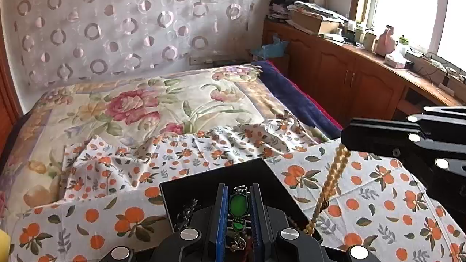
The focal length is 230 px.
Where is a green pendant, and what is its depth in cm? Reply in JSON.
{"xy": [238, 203], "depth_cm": 11.2}
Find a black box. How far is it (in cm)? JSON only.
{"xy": [179, 192], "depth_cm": 24.5}
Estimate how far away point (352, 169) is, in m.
0.348
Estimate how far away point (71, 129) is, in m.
0.773
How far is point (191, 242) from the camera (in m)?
0.075
